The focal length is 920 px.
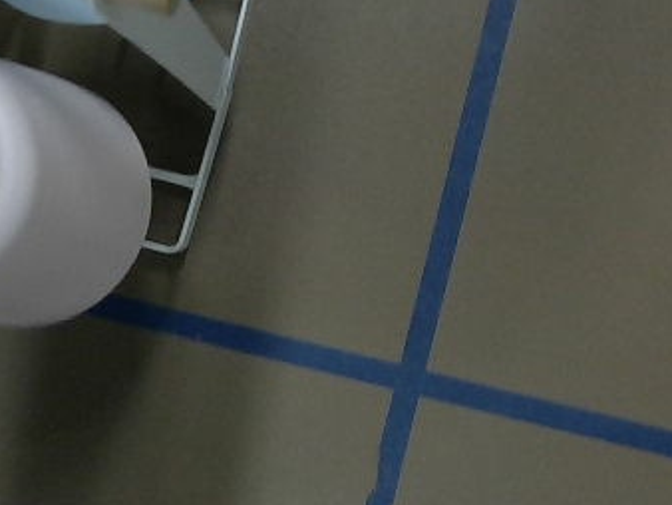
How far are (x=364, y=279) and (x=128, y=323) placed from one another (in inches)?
3.61

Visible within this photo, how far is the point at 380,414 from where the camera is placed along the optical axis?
0.351m

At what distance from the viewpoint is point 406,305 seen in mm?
350

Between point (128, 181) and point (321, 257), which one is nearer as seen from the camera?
point (128, 181)

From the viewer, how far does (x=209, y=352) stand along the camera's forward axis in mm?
351

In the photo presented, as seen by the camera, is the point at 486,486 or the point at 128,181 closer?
the point at 128,181

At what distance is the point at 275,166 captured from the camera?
349 mm

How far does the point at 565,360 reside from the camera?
35.1 centimetres

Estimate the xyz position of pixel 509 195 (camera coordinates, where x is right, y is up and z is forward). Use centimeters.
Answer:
(6.6, 2.2, 34.9)

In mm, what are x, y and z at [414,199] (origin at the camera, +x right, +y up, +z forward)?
(30, 20, 349)

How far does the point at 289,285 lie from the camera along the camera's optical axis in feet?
1.148

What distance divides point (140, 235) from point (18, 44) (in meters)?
0.125

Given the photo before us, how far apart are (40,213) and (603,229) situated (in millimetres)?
222

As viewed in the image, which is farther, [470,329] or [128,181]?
[470,329]

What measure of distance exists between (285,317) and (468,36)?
0.418 feet

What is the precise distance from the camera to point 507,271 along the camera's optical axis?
35.0 centimetres

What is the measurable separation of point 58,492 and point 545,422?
0.186m

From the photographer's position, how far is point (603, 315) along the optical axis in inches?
13.78

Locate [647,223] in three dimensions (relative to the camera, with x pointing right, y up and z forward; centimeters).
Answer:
(11.6, 1.1, 34.9)

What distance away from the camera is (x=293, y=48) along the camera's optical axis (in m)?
0.348

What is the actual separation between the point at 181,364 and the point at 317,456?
0.062 m
